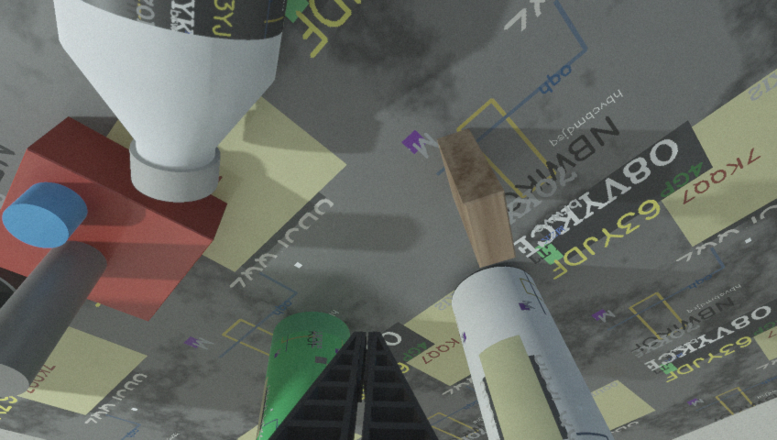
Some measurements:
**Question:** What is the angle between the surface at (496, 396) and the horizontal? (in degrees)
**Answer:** 90

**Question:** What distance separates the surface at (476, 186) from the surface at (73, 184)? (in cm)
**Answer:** 15.6

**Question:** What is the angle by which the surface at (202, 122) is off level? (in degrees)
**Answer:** 43

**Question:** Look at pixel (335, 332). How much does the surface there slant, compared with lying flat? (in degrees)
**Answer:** 89

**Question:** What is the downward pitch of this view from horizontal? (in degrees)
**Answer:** 52

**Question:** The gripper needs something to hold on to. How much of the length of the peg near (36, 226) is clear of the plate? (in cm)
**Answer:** 1.5

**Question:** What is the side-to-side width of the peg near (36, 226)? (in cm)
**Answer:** 2.1

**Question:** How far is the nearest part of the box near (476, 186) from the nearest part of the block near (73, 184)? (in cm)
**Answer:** 10.8

